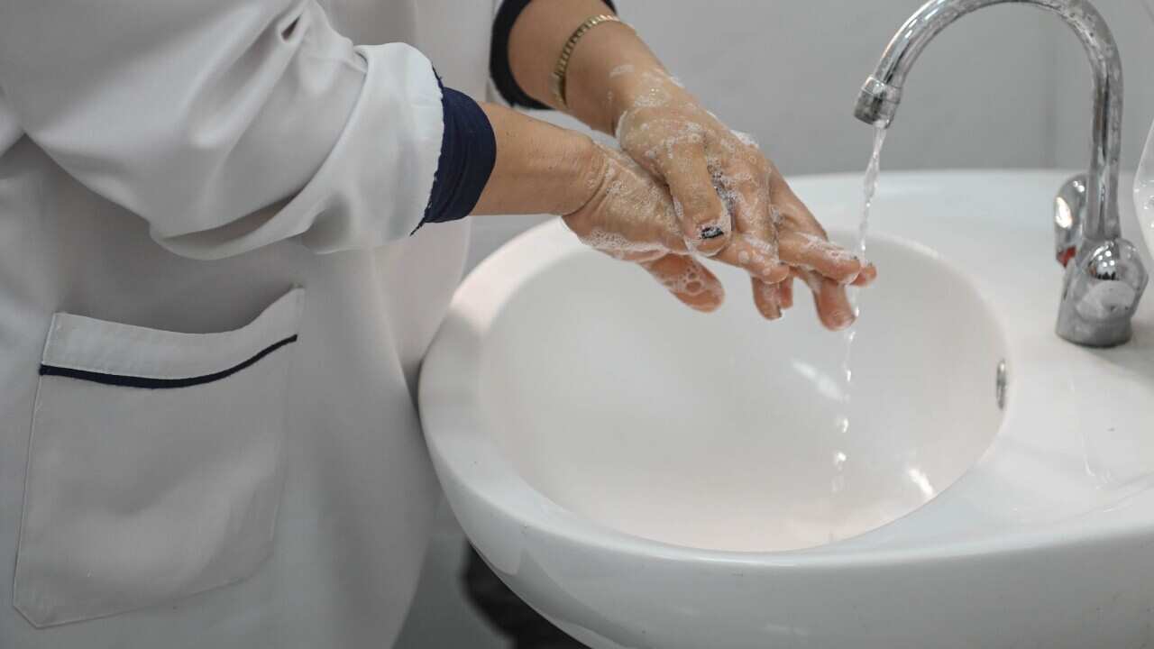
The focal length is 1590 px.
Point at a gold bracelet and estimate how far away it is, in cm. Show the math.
Position in the image: (569, 51)
Edges: (553, 95), (600, 14)
Apparent size = sqrt((600 - 553)**2 + (95 - 14)**2) = 94 px
Real size ~ 6.8 cm
Distance from the camera = focal length * real size / apparent size = 1590 * 6.8 / 94 = 115.0 cm
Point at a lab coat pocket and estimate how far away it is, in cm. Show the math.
Position in the image: (151, 462)
Edges: (41, 626), (295, 288)
Apparent size = sqrt((295 - 41)**2 + (626 - 288)**2) = 423 px
Real size ~ 24.0 cm
Distance from the camera = focal length * real size / apparent size = 1590 * 24.0 / 423 = 90.2 cm
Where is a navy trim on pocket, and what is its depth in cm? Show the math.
Position in the image: (159, 381)
Edges: (41, 374), (295, 340)
Apparent size = sqrt((295 - 41)**2 + (374 - 340)**2) = 256 px
Real size ~ 14.2 cm
Distance from the camera = focal length * real size / apparent size = 1590 * 14.2 / 256 = 88.2 cm
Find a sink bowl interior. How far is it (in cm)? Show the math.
Position in the image: (742, 399)
Edges: (483, 399), (996, 405)
Apparent size = sqrt((996 - 483)**2 + (405 - 399)**2) = 513 px
Real size ~ 38.8 cm
Distance from the camera = focal length * real size / apparent size = 1590 * 38.8 / 513 = 120.3 cm
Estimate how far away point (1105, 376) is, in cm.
98.0
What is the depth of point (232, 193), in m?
0.830
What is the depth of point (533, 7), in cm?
116.0
